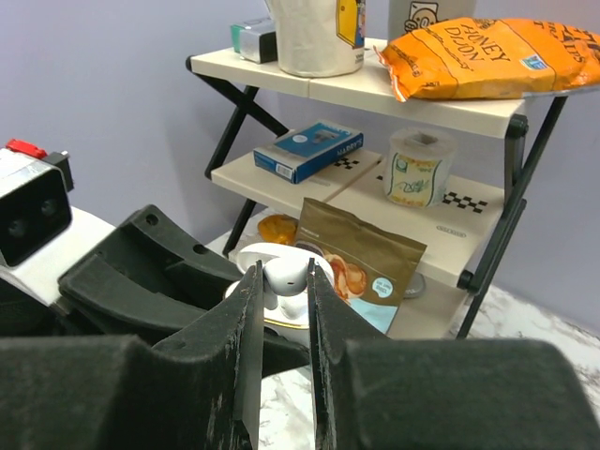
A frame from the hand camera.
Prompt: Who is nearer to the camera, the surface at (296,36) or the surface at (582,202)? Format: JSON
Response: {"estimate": "surface at (296,36)"}

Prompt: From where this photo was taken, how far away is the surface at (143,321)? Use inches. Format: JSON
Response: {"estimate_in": 6.9}

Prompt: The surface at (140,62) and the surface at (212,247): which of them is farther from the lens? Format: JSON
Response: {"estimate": "surface at (212,247)"}

